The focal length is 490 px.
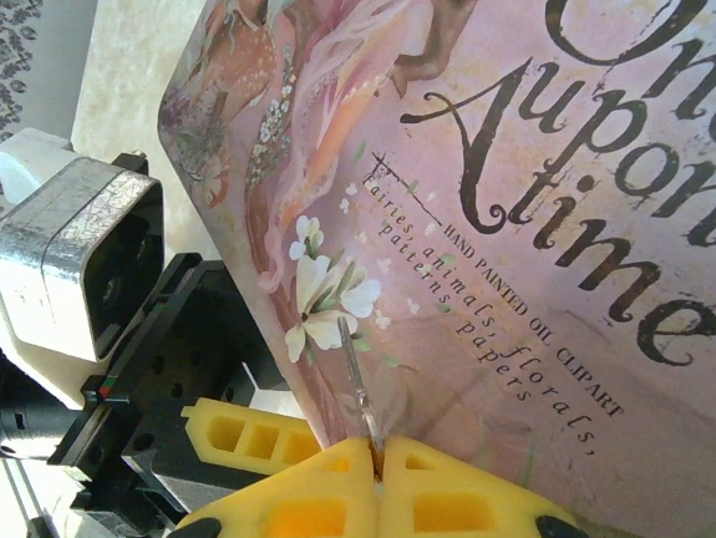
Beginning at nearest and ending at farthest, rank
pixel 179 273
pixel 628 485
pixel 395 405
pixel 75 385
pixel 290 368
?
pixel 628 485, pixel 395 405, pixel 290 368, pixel 75 385, pixel 179 273

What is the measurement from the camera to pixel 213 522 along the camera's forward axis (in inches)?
2.46

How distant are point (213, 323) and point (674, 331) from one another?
0.537 feet

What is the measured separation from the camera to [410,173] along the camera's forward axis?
105 millimetres

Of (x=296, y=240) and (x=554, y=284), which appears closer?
(x=554, y=284)

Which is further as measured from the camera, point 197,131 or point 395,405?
point 197,131

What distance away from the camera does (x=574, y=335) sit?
0.078 metres

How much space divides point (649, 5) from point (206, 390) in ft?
0.580

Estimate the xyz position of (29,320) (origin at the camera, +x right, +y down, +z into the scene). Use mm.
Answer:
(-84, 13, 126)

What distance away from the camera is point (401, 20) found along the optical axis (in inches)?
4.40

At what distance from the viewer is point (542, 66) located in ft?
0.286

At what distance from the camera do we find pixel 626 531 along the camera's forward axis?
69 mm

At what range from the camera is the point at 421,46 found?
0.107 m

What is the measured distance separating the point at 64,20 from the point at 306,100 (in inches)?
23.85

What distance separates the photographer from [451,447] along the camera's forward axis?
0.297ft

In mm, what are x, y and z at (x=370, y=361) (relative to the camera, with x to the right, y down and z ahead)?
(3, 20, 106)
